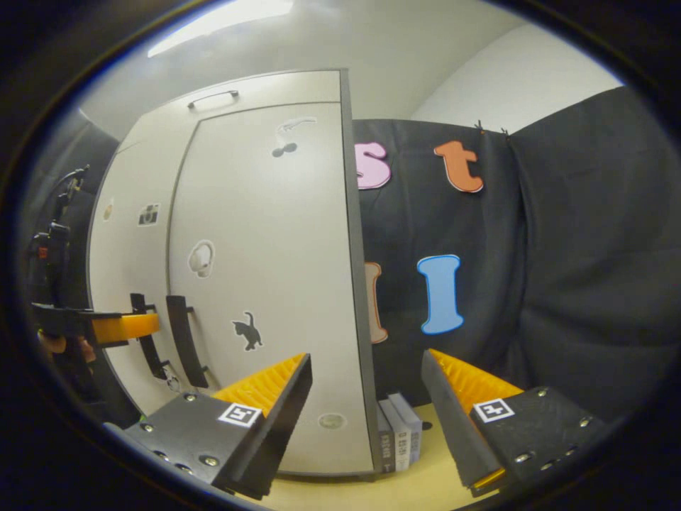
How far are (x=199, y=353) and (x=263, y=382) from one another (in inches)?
8.70

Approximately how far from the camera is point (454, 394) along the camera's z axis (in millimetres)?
79

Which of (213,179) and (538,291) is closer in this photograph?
(213,179)

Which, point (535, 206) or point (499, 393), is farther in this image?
point (535, 206)

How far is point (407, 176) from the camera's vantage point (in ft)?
2.53

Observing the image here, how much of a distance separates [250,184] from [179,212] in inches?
4.60

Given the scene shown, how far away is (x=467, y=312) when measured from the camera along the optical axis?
70.5 centimetres

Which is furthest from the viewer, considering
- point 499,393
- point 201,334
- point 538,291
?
point 538,291

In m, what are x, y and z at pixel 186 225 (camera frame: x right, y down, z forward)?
(-0.214, -0.048, 0.259)

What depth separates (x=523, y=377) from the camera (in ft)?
1.99

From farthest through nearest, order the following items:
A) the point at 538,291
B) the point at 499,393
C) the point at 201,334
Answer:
1. the point at 538,291
2. the point at 201,334
3. the point at 499,393

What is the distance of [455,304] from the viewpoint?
71.2 cm

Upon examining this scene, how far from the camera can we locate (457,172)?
0.75 meters

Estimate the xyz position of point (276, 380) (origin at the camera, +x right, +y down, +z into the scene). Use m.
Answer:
(-0.038, 0.077, 0.106)

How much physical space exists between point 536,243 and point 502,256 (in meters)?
0.18

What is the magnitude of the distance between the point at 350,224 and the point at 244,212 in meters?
0.14

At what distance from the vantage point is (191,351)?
21.1cm

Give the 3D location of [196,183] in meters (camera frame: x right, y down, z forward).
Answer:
(-0.211, -0.118, 0.268)

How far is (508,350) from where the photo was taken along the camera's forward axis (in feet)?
2.29

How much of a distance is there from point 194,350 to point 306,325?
0.15m

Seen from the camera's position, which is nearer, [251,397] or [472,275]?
[251,397]

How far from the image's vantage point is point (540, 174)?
23.57 inches

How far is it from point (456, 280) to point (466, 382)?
28.25 inches
